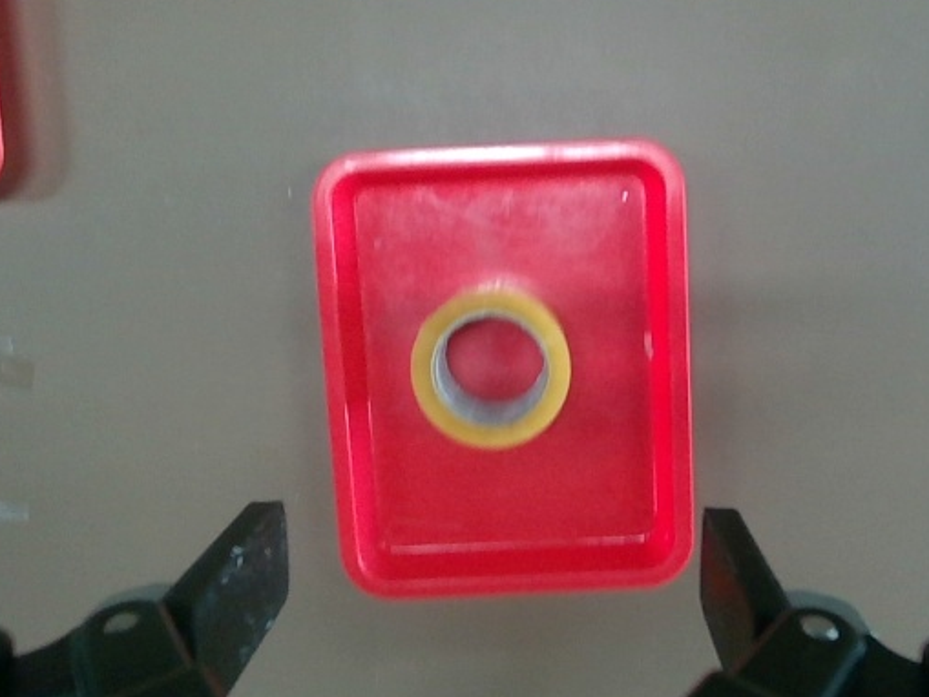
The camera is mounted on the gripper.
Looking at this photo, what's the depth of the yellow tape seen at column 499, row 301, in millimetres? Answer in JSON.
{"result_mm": 490}
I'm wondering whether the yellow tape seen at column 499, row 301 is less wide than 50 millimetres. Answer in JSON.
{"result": false}
